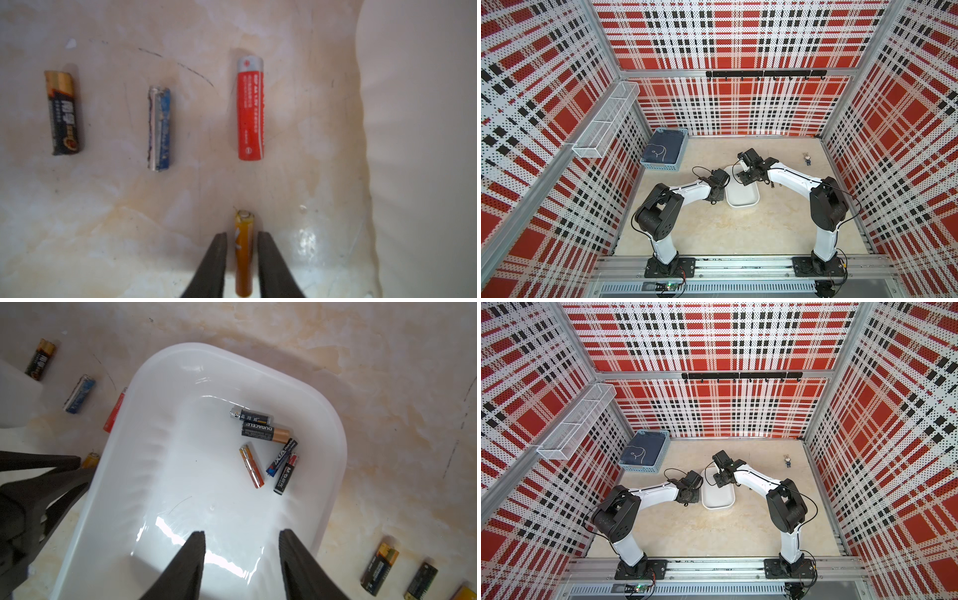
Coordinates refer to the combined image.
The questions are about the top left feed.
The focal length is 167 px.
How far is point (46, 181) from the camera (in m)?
0.102
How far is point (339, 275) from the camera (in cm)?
9.7
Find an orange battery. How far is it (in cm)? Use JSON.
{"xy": [243, 253], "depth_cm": 9.3}
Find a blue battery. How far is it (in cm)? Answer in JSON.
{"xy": [159, 129], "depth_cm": 8.8}
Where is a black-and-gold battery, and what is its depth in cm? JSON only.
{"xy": [63, 113], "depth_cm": 9.1}
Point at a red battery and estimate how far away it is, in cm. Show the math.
Location: (250, 110)
Opposite edges: (236, 108), (263, 108)
Span in pixels = 263 - 236 = 27 px
True span ≈ 1.3 cm
Depth = focal length * true span / span in pixels = 167 * 1.3 / 27 = 8.0 cm
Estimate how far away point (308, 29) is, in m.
0.088
